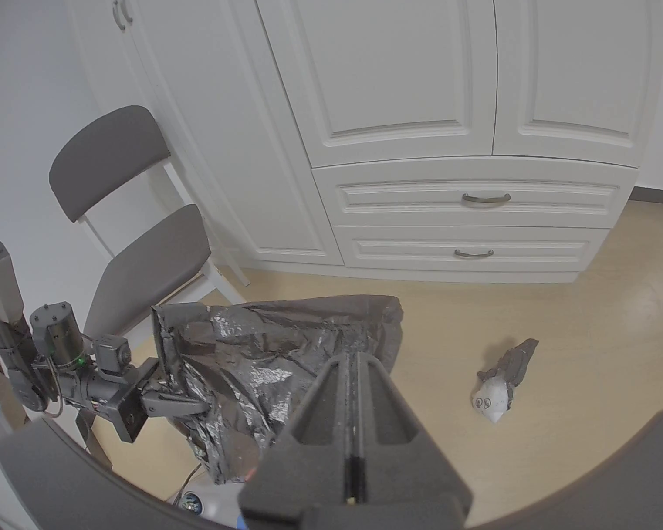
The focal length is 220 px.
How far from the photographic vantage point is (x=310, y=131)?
43.0cm

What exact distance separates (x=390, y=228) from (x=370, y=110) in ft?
0.987

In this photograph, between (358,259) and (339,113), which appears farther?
(358,259)

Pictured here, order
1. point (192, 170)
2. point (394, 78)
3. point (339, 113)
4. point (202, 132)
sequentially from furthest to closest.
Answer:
point (192, 170)
point (202, 132)
point (339, 113)
point (394, 78)

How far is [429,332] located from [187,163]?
2.968 ft

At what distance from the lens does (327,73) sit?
0.327 m

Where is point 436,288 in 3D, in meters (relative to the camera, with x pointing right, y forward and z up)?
(0.344, 0.698, -0.082)

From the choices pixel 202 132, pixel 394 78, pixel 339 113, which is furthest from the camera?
pixel 202 132

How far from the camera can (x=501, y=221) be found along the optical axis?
0.445 m

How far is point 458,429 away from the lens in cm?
43.2

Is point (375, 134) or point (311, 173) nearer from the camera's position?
point (375, 134)

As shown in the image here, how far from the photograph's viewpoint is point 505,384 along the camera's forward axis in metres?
0.401

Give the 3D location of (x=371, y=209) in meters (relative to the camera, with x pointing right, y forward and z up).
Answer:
(0.101, 0.546, 0.137)

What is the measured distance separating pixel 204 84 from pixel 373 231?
0.573 meters

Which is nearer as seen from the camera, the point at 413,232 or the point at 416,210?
the point at 416,210

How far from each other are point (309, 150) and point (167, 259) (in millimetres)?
394

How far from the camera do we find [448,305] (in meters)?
0.646

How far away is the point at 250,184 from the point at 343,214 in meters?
0.281

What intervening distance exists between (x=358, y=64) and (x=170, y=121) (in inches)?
21.79

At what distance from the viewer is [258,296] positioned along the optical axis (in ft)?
2.968

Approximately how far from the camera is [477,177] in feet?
1.269

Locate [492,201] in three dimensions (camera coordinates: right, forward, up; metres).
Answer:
(0.344, 0.402, 0.129)

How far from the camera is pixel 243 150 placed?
514 millimetres
